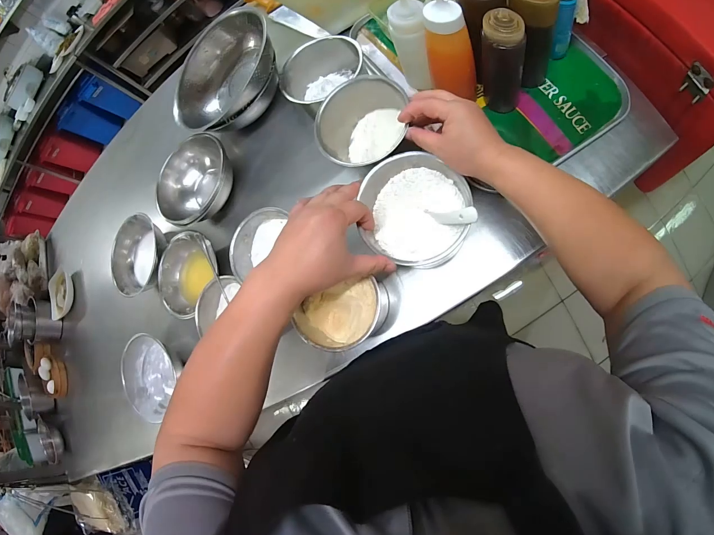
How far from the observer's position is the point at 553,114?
433mm

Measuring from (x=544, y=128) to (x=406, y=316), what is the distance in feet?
1.178

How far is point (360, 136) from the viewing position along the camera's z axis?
520 millimetres

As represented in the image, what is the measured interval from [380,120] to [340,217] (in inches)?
9.30

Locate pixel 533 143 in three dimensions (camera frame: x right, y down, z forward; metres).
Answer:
(0.275, -0.189, 0.461)

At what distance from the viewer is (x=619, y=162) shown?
39.6 centimetres

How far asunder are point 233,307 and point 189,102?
502mm

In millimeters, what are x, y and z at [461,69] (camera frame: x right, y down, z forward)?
(149, -277, 413)

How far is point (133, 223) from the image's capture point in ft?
2.003

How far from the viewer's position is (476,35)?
13.26 inches

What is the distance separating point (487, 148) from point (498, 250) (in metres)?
0.244

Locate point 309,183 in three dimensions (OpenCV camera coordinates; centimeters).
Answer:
(-8.1, -14.3, 57.3)

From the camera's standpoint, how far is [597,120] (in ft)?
1.334

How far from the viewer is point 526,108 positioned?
452 mm

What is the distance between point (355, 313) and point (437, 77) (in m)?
0.355

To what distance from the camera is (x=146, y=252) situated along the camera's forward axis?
0.640m

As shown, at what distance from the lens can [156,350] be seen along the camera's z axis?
0.601 m
